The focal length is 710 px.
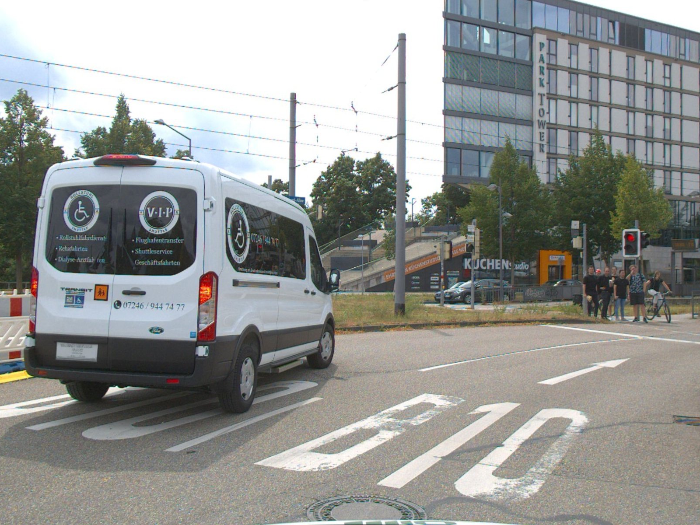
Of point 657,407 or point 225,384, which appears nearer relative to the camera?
point 225,384

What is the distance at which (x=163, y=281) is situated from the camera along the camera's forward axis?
657cm

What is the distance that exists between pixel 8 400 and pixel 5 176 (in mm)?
43936

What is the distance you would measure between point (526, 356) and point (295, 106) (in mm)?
18972

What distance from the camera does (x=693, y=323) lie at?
23.8 meters

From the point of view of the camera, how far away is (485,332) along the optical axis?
1842cm

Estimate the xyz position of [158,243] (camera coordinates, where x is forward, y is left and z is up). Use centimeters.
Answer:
(655, 177, 17)

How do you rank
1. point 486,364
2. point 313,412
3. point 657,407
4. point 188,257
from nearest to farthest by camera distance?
point 188,257 → point 313,412 → point 657,407 → point 486,364

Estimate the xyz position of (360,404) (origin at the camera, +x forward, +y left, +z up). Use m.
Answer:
(8.43, -0.13, -1.62)

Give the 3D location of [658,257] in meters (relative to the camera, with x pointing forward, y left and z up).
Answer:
(79.06, -34.76, 0.58)

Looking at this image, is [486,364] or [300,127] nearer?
[486,364]

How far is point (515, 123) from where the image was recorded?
230ft

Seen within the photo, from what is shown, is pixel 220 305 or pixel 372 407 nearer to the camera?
pixel 220 305

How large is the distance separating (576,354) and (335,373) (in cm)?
575

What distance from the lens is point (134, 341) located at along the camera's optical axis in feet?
21.1

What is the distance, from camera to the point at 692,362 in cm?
1333

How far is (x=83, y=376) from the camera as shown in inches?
260

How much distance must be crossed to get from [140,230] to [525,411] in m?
4.75

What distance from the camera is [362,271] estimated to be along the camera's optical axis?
54323mm

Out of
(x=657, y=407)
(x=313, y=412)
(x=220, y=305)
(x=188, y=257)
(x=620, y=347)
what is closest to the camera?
(x=188, y=257)

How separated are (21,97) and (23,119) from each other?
5.88 feet

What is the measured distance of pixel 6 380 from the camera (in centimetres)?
907

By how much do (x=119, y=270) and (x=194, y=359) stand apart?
1.10 m
